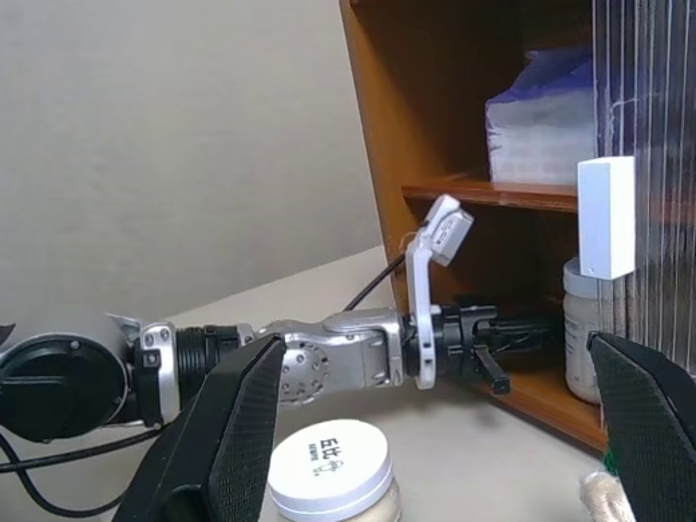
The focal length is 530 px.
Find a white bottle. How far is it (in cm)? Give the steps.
Pixel: (335, 489)
Opposite edges: (280, 516), (399, 495)
Size in the image = √((399 - 280)² + (516 - 495)²) = 121 px
Real size ≈ 5.5 cm
Distance = focal length × real size / size in the image = 530 × 5.5 / 121 = 24.1 cm
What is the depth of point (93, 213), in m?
0.858
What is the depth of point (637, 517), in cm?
8.6
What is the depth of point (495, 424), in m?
0.398
